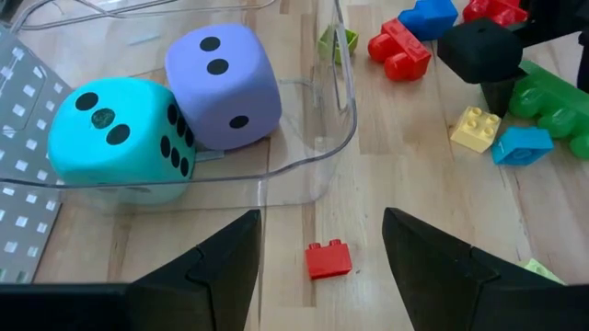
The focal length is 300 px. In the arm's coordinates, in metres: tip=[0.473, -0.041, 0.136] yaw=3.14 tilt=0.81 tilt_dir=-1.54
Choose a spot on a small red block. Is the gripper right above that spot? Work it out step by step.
Small red block: at (329, 260)
Spot straight below the gripper: (317, 267)
Gap right in the image ≈ 0.008 m
Gap up in the image ≈ 0.005 m
Image right, in the arm's axes = (cos(yaw), sin(yaw)) = (cos(3.14), sin(3.14)) = (-1.000, 0.002)
Image up, in the arm's axes = (-sin(yaw), cos(yaw)) = (-0.002, -1.000)
Move = gap right × image right + gap up × image up = 0.008 × (-1.000, 0.002) + 0.005 × (-0.002, -1.000) = (-0.008, -0.005) m
Target = tip + move = (0.473, -0.041) + (-0.008, -0.005) = (0.465, -0.046) m
Length of the move = √((-0.008)² + (-0.005)²) = 0.009 m
Lined up (within 0.02 m)? 0.009 < 0.02, so yes
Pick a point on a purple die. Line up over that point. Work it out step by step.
Purple die: at (223, 85)
Spot straight below the gripper: (317, 267)
Gap right in the image ≈ -0.068 m
Gap up in the image ≈ 0.125 m
Image right, in the arm's axes = (cos(yaw), sin(yaw)) = (cos(3.14), sin(3.14)) = (-1.000, 0.002)
Image up, in the arm's axes = (-sin(yaw), cos(yaw)) = (-0.002, -1.000)
Move = gap right × image right + gap up × image up = -0.068 × (-1.000, 0.002) + 0.125 × (-0.002, -1.000) = (0.068, -0.125) m
Target = tip + move = (0.473, -0.041) + (0.068, -0.125) = (0.541, -0.166) m
Length of the move = √(0.068² + (-0.125)²) = 0.142 m
Lined up already (within 0.02 m)? 0.142 ≥ 0.02, so no
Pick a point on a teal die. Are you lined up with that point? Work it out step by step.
Teal die: at (115, 138)
Spot straight below the gripper: (317, 267)
Gap right in the image ≈ -0.139 m
Gap up in the image ≈ 0.080 m
Image right, in the arm's axes = (cos(yaw), sin(yaw)) = (cos(3.14), sin(3.14)) = (-1.000, 0.002)
Image up, in the arm's axes = (-sin(yaw), cos(yaw)) = (-0.002, -1.000)
Move = gap right × image right + gap up × image up = -0.139 × (-1.000, 0.002) + 0.080 × (-0.002, -1.000) = (0.139, -0.080) m
Target = tip + move = (0.473, -0.041) + (0.139, -0.080) = (0.612, -0.121) m
Length of the move = √(0.139² + (-0.080)²) = 0.160 m
Lined up (within 0.02 m)? 0.160 ≥ 0.02, so no
